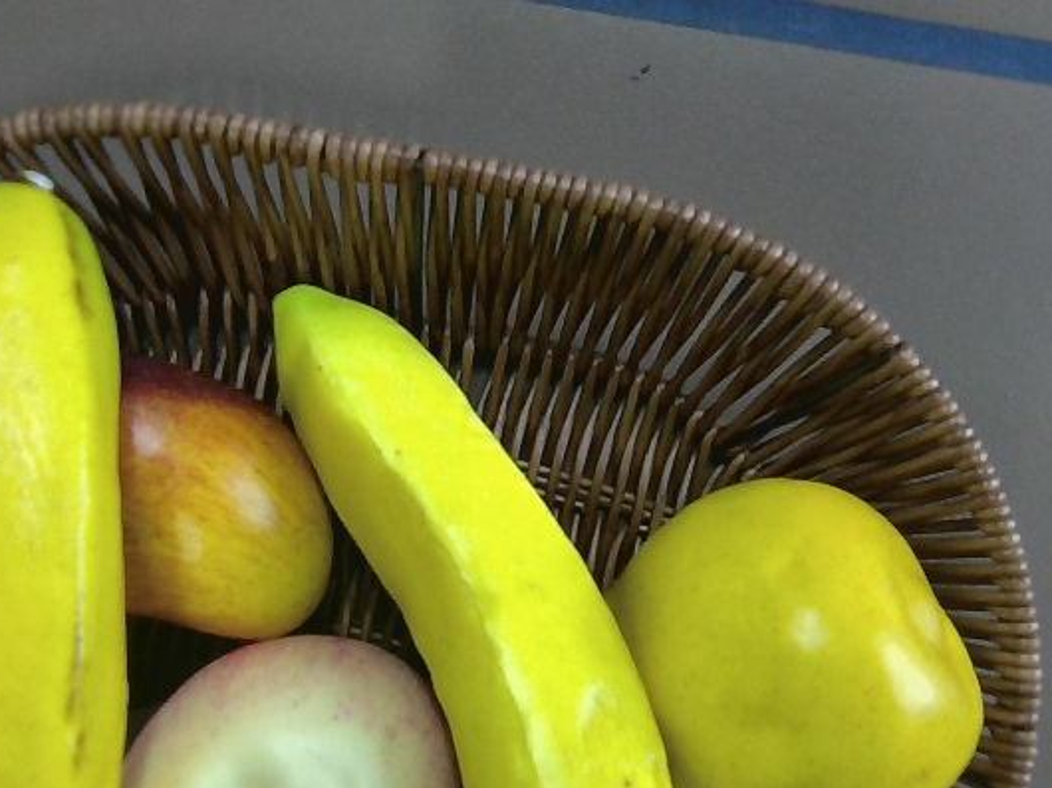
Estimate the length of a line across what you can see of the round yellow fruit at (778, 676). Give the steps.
Actual size ≈ 6.2 cm
Opposite edges: (659, 718), (947, 618)
Size in pixels = √((947 - 659)² + (718 - 618)²) = 305 px
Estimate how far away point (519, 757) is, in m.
0.160
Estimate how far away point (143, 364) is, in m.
0.198
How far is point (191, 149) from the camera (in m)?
0.193
